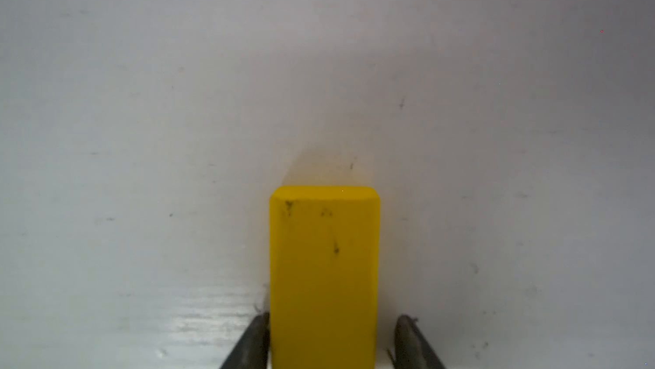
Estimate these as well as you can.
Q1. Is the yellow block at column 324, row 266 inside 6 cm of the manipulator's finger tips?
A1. Yes

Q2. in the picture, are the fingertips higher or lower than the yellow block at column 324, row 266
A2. Lower

